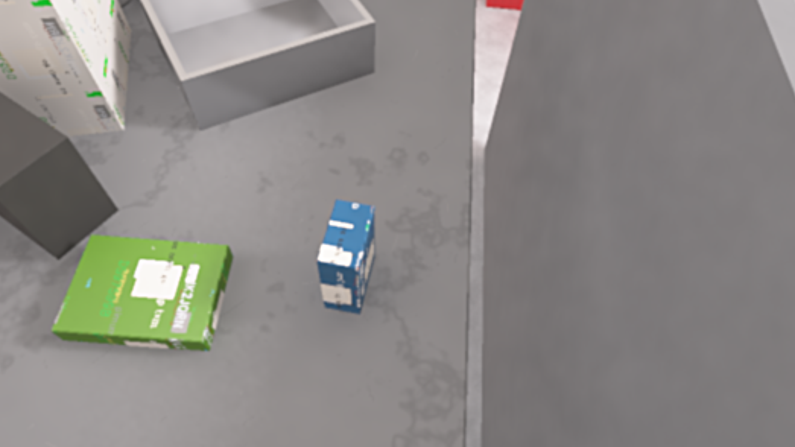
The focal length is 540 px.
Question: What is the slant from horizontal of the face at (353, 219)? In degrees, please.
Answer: 0

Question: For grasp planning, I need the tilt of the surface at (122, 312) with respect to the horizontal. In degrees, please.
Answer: 0

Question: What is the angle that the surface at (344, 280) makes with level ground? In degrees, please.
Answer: 90

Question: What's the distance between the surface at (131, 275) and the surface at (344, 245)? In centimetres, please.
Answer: 14.8

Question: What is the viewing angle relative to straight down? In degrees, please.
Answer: 34

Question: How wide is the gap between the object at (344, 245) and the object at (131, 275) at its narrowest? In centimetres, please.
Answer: 6.9

